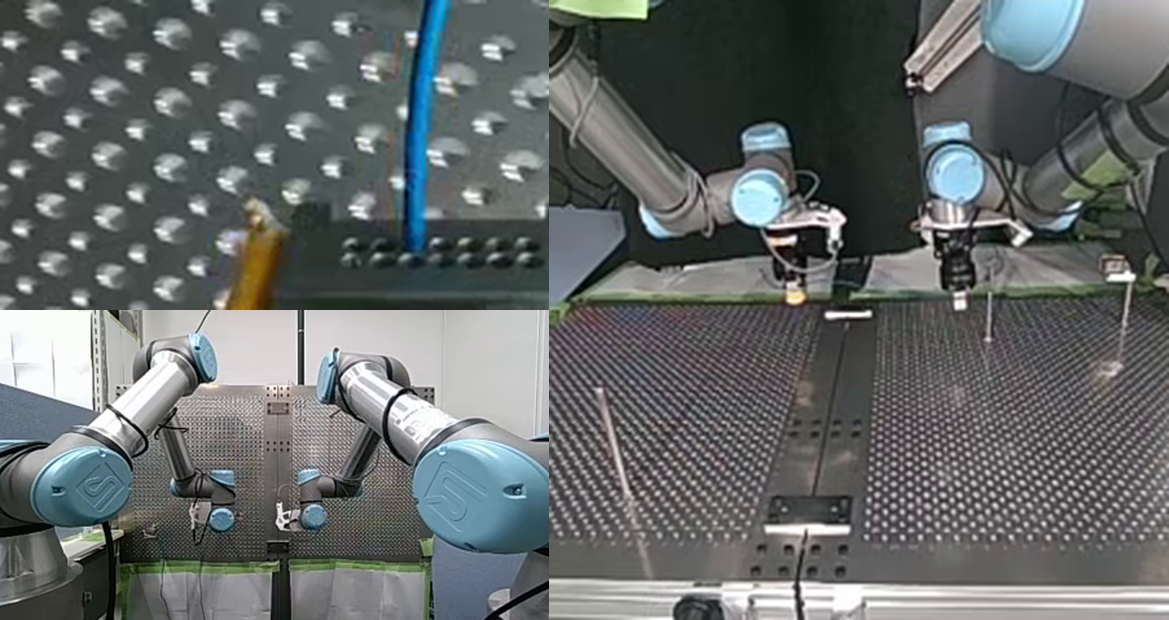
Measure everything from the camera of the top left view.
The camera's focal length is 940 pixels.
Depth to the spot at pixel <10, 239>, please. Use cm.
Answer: 31.3
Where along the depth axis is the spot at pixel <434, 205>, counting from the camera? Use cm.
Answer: 24.9
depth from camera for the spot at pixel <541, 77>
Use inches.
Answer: 8.8
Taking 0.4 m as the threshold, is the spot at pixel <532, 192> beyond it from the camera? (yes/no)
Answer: No
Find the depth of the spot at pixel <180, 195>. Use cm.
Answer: 28.1
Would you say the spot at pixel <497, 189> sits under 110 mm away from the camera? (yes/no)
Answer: No
